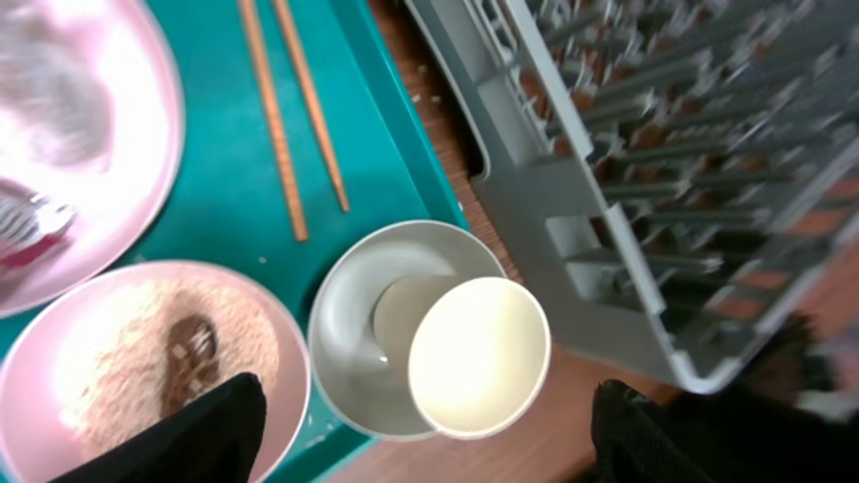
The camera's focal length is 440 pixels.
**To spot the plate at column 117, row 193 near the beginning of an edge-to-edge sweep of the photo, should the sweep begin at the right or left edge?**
left

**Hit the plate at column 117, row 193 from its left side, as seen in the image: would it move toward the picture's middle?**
yes

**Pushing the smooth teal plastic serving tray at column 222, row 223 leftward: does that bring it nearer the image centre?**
no

